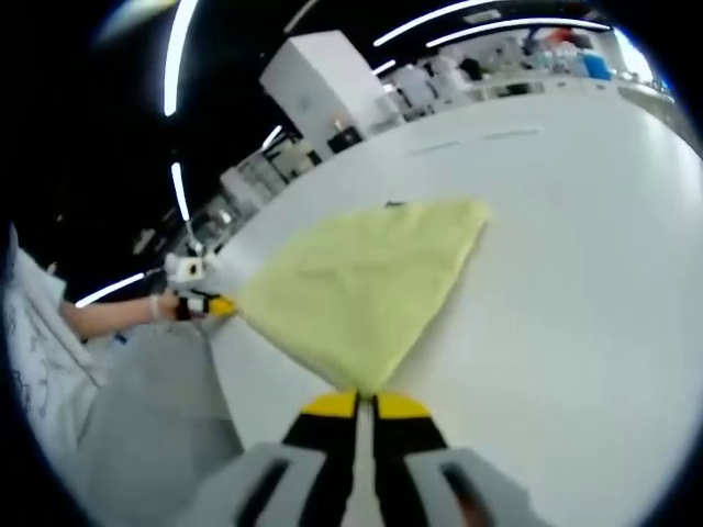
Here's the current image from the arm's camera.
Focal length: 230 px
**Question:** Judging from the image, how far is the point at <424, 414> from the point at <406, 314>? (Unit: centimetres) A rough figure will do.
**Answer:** 8cm

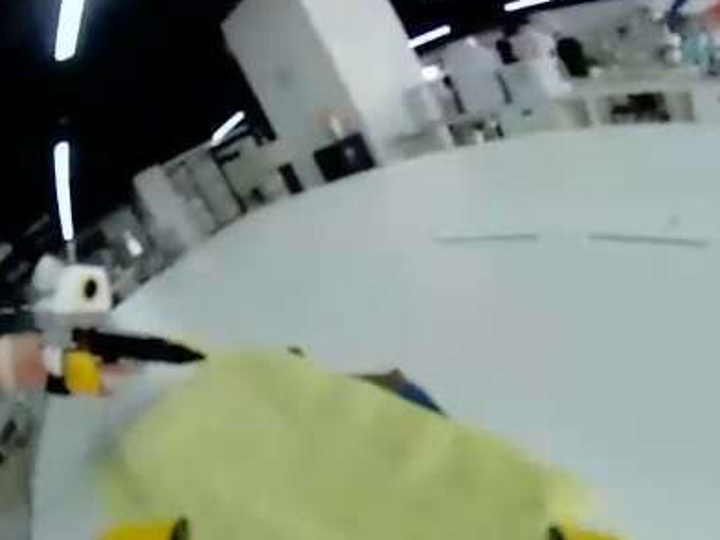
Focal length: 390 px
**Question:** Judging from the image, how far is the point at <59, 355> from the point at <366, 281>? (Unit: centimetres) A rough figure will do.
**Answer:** 34cm

